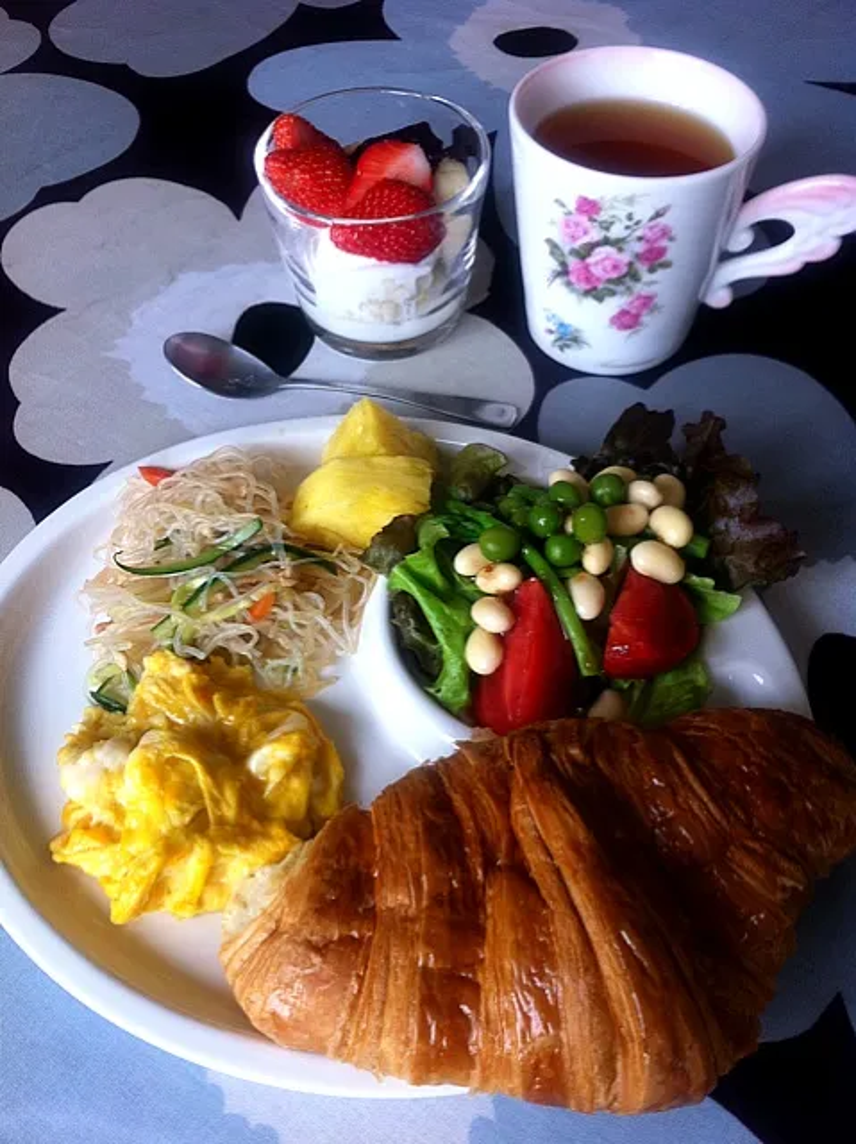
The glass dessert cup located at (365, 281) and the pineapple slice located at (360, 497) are 85 mm apart.
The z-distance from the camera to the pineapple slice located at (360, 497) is 465 mm.
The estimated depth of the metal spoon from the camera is 534 mm.
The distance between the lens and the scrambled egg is 420 mm.
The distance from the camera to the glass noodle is 471 mm.
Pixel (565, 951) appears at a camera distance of 366 mm.
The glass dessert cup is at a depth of 511 mm.
